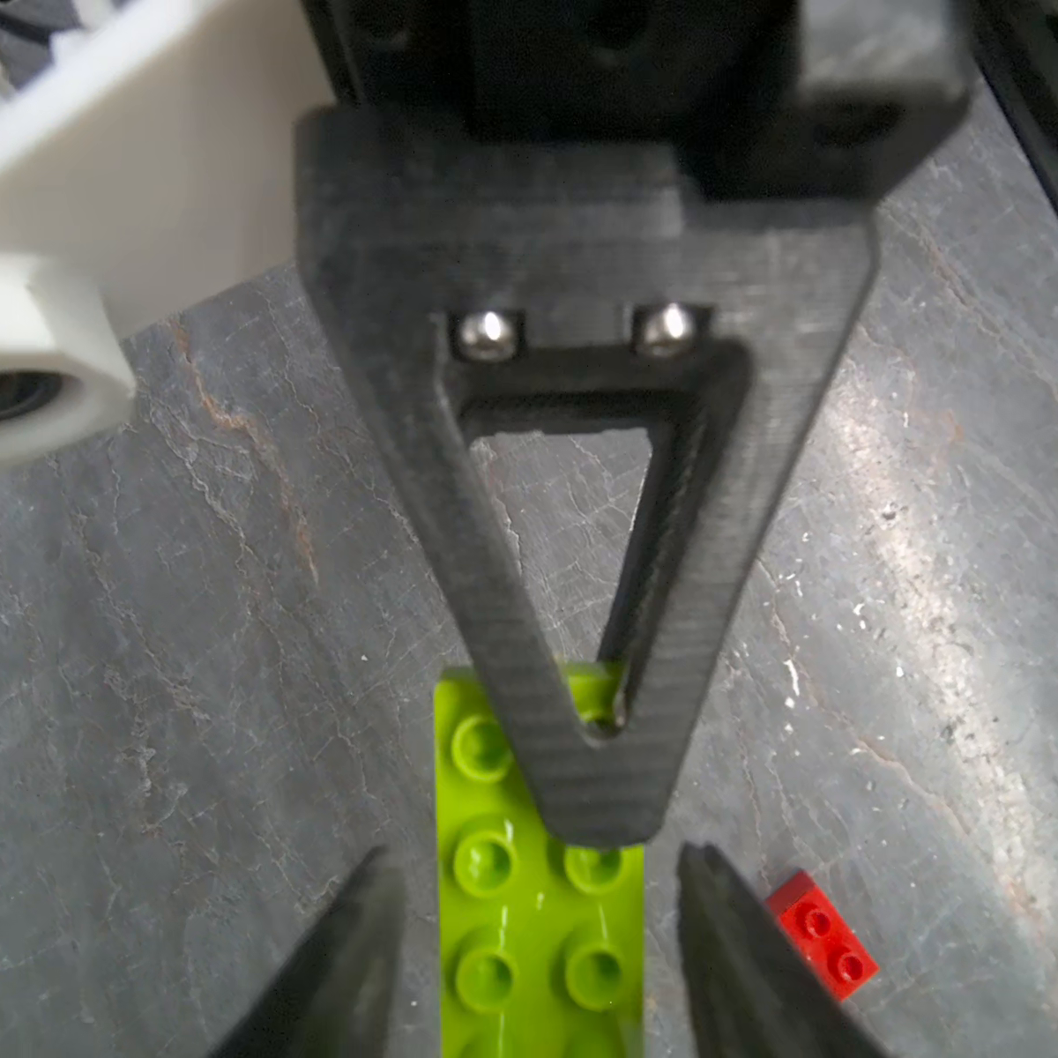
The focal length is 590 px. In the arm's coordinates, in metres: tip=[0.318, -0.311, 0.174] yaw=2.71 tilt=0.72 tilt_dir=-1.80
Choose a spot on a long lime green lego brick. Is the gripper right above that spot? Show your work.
Long lime green lego brick: pixel (541, 909)
Spot straight below the gripper: (540, 867)
Gap right in the image ~ 0.002 m
Gap up in the image ~ -0.004 m
Image right, in the arm's axes = (cos(yaw), sin(yaw)) = (cos(2.71), sin(2.71)) = (-0.908, 0.418)
Image up, in the arm's axes = (-sin(yaw), cos(yaw)) = (-0.418, -0.908)
Move = gap right * image right + gap up * image up = 0.002 * (-0.908, 0.418) + (-0.004) * (-0.418, -0.908) = (0.000, 0.004) m
Goal = tip + move = (0.318, -0.311) + (0.000, 0.004) = (0.318, -0.307) m
Distance to move = sqrt(0.000**2 + 0.004**2) = 0.004 m
Lined up (within 0.02 m)? 0.004 < 0.02, so yes
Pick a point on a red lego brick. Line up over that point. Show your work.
Red lego brick: pixel (800, 905)
Spot straight below the gripper: (540, 867)
Gap right in the image ~ 0.071 m
Gap up in the image ~ -0.048 m
Image right, in the arm's axes = (cos(yaw), sin(yaw)) = (cos(2.71), sin(2.71)) = (-0.908, 0.418)
Image up, in the arm's axes = (-sin(yaw), cos(yaw)) = (-0.418, -0.908)
Move = gap right * image right + gap up * image up = 0.071 * (-0.908, 0.418) + (-0.048) * (-0.418, -0.908) = (-0.044, 0.073) m
Goal = tip + move = (0.318, -0.311) + (-0.044, 0.073) = (0.274, -0.238) m
Distance to move = sqrt((-0.044)**2 + 0.073**2) = 0.085 m
Lined up before the move (within 0.02 m)? 0.085 >= 0.02, so no
